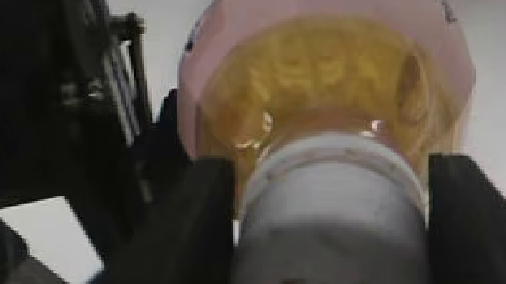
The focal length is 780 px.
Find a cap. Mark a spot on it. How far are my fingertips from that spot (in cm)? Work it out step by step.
Where the fingertips would meet: pixel (334, 216), depth ≈ 12.1 cm
Cap: pixel (329, 268), depth ≈ 10.7 cm
Forward = object depth - fingertip depth = 10.7 - 12.1 = -1.4 cm
Right of the fingertips ≈ -0.1 cm
Down from the fingertips ≈ 0.4 cm
Straight-line distance = sqrt(forward^2 + right^2 + down^2) = sqrt((-1.4)^2 + (-0.1)^2 + 0.4^2) = 1.5 cm
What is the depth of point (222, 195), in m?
0.106
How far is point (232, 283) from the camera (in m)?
0.109
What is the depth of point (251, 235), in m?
0.109
